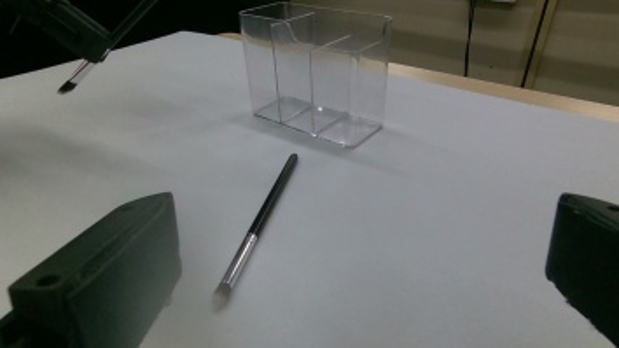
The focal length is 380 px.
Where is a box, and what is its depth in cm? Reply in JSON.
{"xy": [343, 58], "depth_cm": 29.1}
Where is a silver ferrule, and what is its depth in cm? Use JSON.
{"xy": [250, 240], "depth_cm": 23.7}
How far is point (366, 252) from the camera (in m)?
0.23
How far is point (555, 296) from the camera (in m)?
0.20
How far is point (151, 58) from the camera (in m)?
0.56
